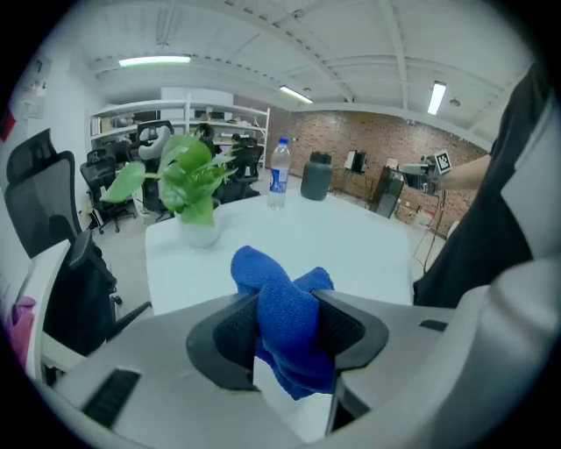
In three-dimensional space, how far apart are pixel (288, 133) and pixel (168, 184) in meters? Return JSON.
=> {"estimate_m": 5.77}
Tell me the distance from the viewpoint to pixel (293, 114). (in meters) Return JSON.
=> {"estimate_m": 4.36}
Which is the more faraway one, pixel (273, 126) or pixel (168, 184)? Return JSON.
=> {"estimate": "pixel (273, 126)"}
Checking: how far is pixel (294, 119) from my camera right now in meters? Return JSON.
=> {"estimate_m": 4.41}
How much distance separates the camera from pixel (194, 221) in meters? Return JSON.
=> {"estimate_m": 0.19}
